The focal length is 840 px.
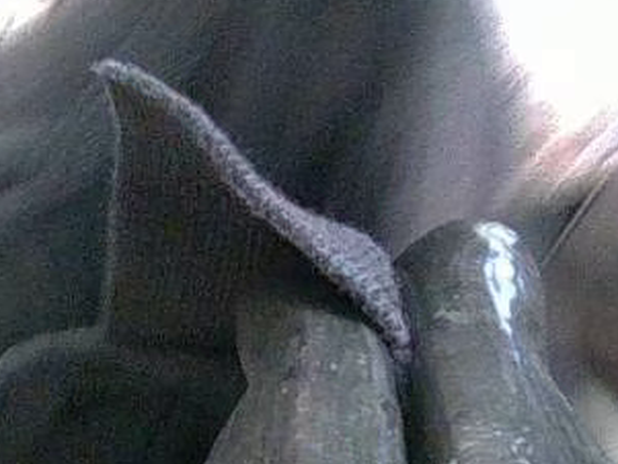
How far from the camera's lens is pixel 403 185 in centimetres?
10.4

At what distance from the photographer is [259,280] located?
0.073 metres

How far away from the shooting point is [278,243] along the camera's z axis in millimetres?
74

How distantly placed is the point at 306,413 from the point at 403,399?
0.040 feet

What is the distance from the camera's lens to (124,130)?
78 millimetres

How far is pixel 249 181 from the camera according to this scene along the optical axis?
73mm

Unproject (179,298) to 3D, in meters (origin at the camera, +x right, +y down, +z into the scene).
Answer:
(-0.013, 0.007, 0.083)

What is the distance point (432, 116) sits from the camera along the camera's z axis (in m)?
0.104

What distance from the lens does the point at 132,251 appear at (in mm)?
83

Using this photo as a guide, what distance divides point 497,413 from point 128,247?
0.137ft

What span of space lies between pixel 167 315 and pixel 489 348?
35mm

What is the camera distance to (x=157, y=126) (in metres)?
0.076

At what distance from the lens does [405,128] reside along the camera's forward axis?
10.4 centimetres

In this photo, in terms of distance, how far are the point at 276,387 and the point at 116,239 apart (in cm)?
3.0

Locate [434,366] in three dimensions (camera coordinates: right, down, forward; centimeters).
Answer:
(1.0, 1.1, 6.5)

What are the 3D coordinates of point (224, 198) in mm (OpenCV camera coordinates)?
(-8, -3, 75)
